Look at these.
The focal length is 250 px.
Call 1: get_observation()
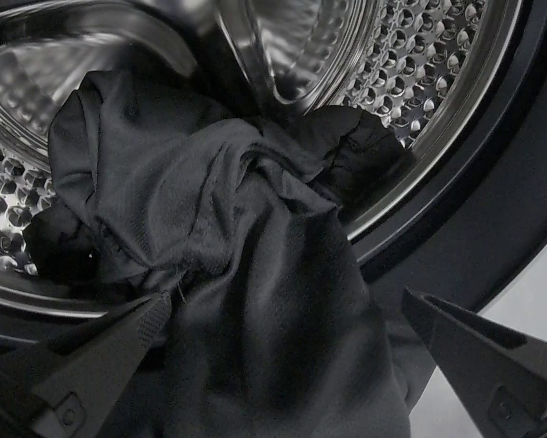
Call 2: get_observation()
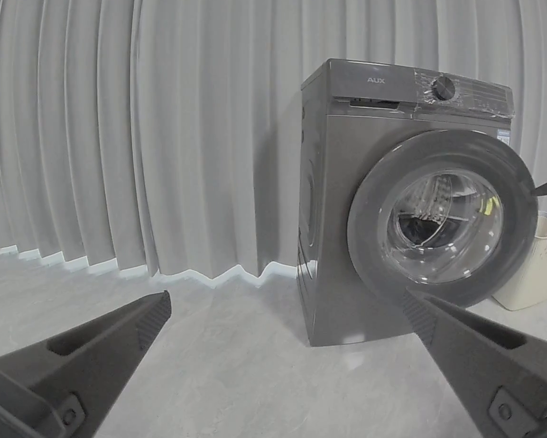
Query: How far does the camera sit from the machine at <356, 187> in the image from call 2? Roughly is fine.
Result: The distance from the camera to the machine at <356, 187> in the image from call 2 is 0.56 m.
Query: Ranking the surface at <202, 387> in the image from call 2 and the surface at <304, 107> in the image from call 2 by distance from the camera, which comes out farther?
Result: Measured from the camera, the farther of the surface at <202, 387> in the image from call 2 and the surface at <304, 107> in the image from call 2 is the surface at <304, 107> in the image from call 2.
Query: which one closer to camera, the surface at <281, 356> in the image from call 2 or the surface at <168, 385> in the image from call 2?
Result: When the surface at <281, 356> in the image from call 2 and the surface at <168, 385> in the image from call 2 are compared by distance to the camera, the closer is the surface at <168, 385> in the image from call 2.
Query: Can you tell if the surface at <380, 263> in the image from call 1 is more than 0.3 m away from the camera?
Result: No.
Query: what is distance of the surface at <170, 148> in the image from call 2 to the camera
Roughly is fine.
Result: The camera's distance to the surface at <170, 148> in the image from call 2 comes out to 0.90 m.
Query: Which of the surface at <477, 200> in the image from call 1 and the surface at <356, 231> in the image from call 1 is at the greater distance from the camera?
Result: Of the surface at <477, 200> in the image from call 1 and the surface at <356, 231> in the image from call 1, the more distant from the viewpoint is the surface at <356, 231> in the image from call 1.
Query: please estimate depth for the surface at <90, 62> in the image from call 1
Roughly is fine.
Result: Looking through the camera, the surface at <90, 62> in the image from call 1 is about 0.17 m away.
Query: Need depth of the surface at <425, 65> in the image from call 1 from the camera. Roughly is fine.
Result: Measured from the camera, the surface at <425, 65> in the image from call 1 is 0.20 m away.
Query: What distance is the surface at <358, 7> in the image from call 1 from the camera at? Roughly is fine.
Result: The surface at <358, 7> in the image from call 1 has a depth from the camera of 0.23 m.
